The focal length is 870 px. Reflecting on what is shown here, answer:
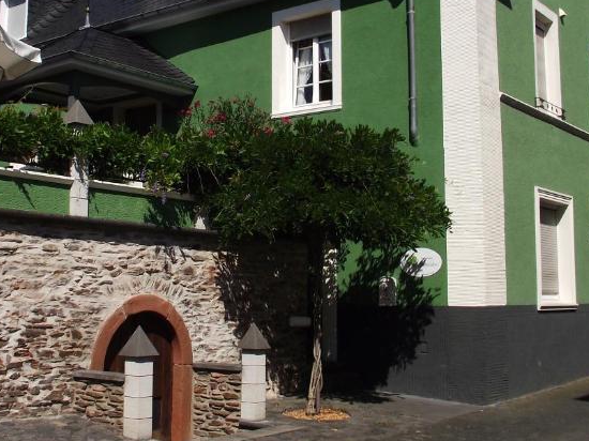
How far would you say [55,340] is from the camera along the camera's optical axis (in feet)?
32.0

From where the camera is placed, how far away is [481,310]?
41.0 ft

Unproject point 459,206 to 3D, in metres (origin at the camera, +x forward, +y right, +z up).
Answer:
(12.72, 2.34, 0.22)

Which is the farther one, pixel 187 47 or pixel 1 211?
pixel 187 47

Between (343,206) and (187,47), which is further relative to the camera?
(187,47)

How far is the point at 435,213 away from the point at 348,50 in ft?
13.7

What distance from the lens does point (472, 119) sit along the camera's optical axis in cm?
1266

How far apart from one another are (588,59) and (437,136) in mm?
6133

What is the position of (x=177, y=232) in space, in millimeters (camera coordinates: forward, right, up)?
(11374, -1541, -163)

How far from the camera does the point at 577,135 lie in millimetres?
16447

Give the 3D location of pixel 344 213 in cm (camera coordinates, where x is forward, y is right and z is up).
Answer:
(1022, 57, 9)

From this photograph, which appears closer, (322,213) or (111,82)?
(322,213)

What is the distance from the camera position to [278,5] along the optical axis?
14.9 m

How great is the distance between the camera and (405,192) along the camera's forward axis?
1068cm

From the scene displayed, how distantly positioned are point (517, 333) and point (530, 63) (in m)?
4.48

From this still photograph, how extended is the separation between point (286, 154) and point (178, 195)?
1.72 meters

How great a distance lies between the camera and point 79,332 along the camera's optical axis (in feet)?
33.0

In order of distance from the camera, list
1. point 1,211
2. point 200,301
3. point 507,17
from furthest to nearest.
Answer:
point 507,17 > point 200,301 > point 1,211

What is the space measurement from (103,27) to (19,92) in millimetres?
2338

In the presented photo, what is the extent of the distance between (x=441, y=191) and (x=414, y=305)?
1.71 metres

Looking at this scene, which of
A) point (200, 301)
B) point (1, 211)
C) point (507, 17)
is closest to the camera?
point (1, 211)

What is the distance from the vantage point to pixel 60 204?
390 inches

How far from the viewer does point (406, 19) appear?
13.4 metres
